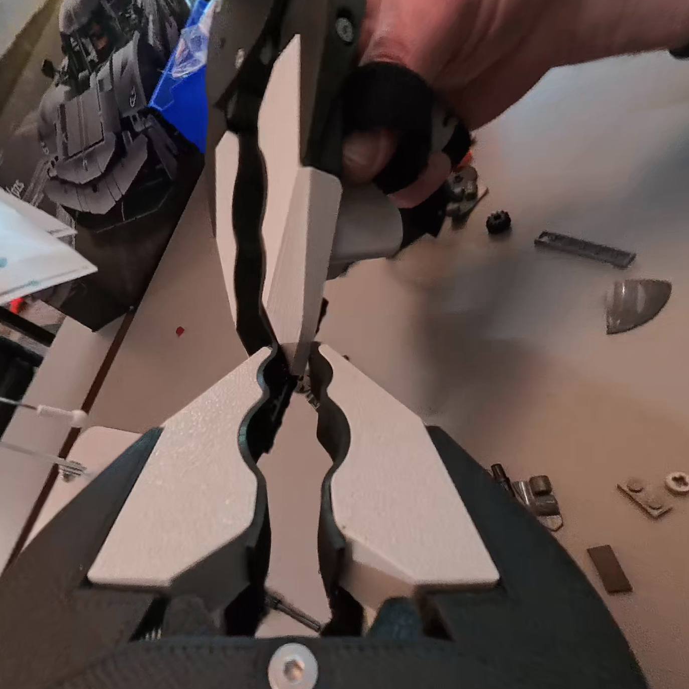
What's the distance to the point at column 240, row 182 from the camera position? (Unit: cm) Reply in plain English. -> The estimated depth of the point at column 240, row 182 from the camera is 16.2 cm.
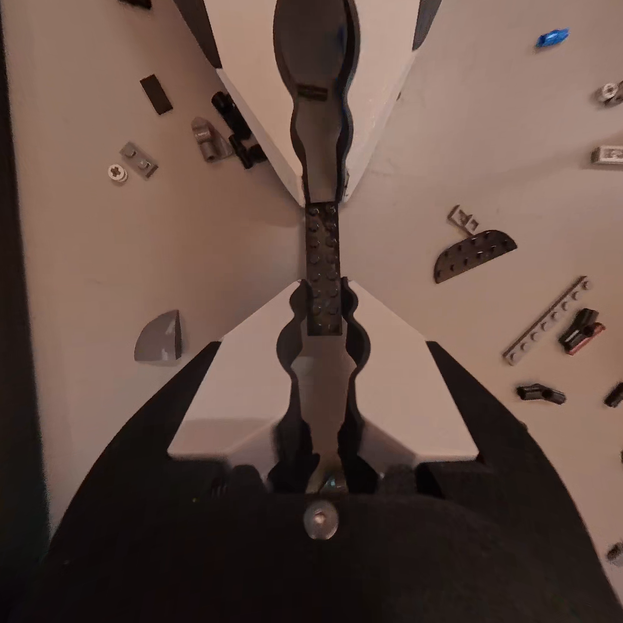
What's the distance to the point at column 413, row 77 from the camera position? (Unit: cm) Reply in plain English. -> The estimated depth of the point at column 413, row 77 from the camera is 15.4 cm.
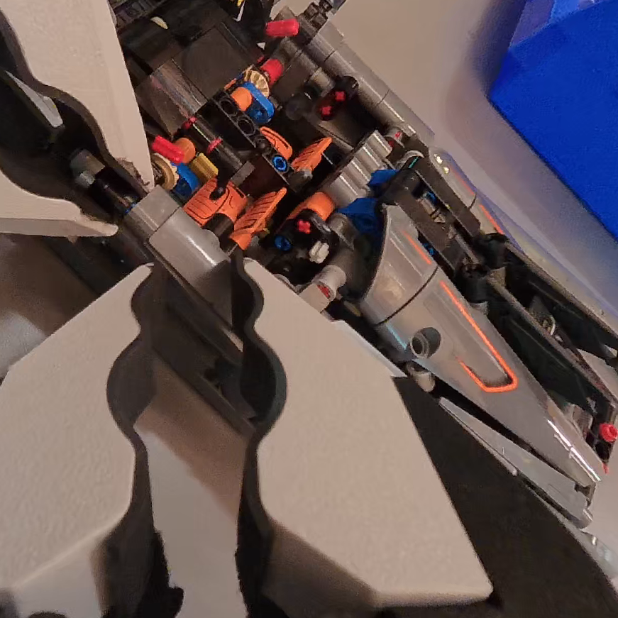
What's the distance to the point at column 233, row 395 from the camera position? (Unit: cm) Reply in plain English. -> The estimated depth of the point at column 233, row 395 from the camera is 17.2 cm.
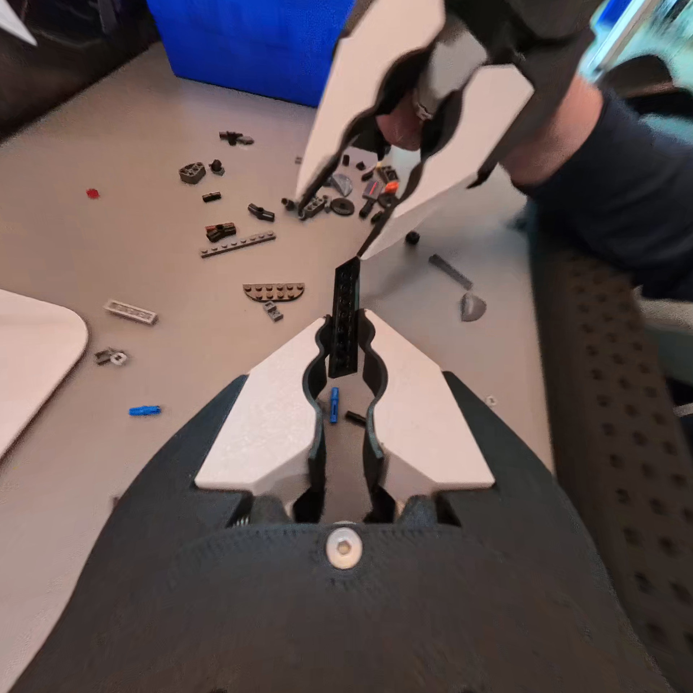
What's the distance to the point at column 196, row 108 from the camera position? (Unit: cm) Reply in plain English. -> The estimated depth of the point at column 196, row 108 from the camera is 32.8 cm.
